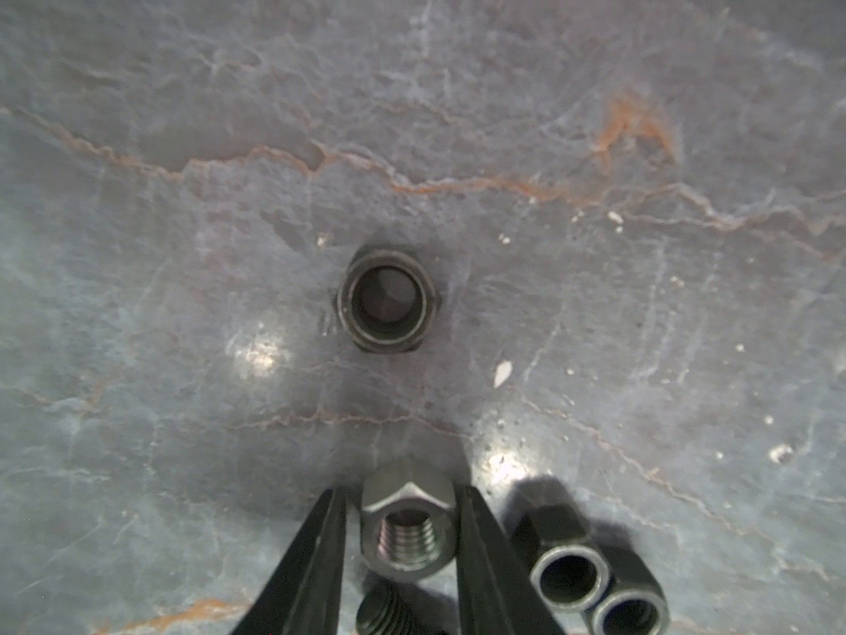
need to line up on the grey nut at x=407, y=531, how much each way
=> 0.1 inches to the right; 0.2 inches down
